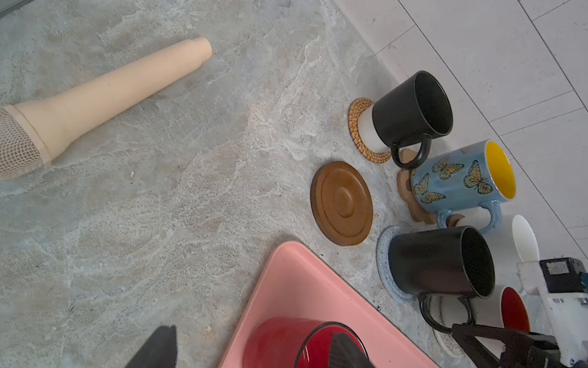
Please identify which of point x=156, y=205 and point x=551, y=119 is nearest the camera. point x=156, y=205
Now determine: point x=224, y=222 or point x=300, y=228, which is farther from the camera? point x=300, y=228
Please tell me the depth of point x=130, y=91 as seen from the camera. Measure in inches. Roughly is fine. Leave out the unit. 10
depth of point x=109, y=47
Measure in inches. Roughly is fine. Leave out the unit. 11
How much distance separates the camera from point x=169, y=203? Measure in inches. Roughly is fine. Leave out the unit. 11
